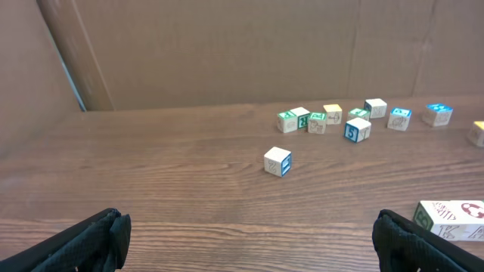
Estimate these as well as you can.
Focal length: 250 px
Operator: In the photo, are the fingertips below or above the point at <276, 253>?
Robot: Above.
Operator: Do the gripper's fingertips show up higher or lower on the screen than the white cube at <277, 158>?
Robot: Lower.
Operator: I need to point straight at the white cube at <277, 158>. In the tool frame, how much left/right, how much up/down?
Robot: Right 5.1 cm / down 11.4 cm.
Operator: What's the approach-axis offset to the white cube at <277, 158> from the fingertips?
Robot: 23.7 cm.
